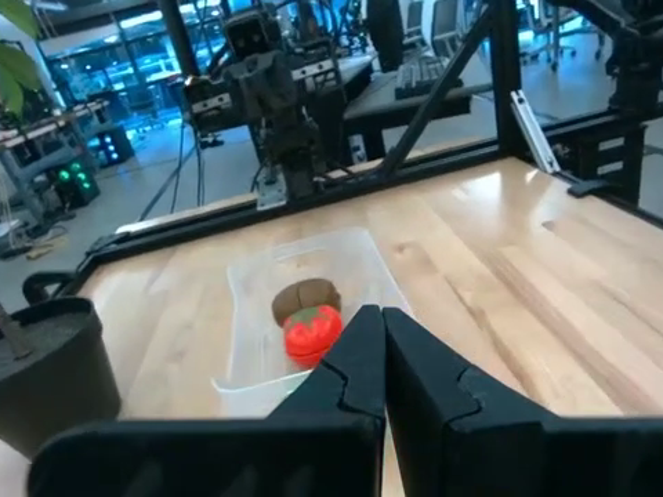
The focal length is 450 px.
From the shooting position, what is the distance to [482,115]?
3.253 ft

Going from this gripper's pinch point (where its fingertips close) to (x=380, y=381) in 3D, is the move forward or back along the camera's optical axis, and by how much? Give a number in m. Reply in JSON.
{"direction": "back", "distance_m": 0.039}

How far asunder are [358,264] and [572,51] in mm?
5603

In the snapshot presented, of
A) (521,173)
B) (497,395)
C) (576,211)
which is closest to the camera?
(497,395)

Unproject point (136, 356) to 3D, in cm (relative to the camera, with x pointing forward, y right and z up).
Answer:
(48.1, -20.8, -11.6)

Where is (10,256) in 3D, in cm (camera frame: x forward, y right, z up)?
(381.1, -270.1, -6.5)

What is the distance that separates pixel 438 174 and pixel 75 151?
16.615 ft

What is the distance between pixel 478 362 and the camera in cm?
35.6

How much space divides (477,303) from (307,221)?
0.348 metres

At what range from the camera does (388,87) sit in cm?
127.0

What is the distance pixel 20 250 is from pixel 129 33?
257.8cm

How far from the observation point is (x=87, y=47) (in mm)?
4798

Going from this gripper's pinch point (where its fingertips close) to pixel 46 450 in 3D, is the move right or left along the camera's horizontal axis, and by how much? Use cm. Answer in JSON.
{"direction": "left", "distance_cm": 3.7}

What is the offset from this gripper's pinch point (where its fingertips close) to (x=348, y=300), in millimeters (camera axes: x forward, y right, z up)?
(371, 5, -35)

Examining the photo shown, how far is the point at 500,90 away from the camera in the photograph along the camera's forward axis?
71.9 centimetres

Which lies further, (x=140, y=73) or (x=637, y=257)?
(x=140, y=73)

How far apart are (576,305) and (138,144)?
5785 millimetres

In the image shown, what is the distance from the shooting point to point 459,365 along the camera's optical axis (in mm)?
74

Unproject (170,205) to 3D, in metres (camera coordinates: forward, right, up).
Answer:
(3.855, -1.369, 0.370)

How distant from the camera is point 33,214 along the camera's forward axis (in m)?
4.086

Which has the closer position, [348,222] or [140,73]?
[348,222]

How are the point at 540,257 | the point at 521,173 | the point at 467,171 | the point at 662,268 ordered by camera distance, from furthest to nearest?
the point at 467,171 > the point at 521,173 > the point at 540,257 > the point at 662,268

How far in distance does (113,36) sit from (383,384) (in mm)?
5750

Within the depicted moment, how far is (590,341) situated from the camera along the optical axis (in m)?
0.345

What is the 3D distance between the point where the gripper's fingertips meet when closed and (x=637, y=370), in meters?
0.295

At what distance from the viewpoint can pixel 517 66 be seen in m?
0.703

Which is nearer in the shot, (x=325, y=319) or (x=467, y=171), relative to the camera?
(x=325, y=319)
